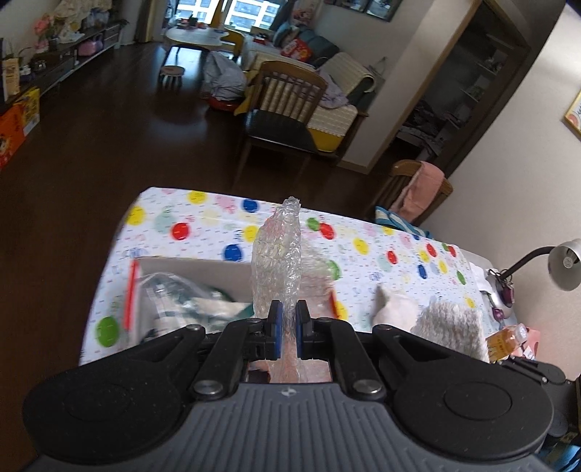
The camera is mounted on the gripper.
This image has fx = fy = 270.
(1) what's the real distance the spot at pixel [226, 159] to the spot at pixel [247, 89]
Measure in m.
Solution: 0.65
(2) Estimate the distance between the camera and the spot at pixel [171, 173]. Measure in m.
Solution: 1.52
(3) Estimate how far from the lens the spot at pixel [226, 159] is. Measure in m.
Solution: 1.78
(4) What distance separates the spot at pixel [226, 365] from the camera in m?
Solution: 0.07
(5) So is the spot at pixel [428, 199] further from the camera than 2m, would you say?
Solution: no
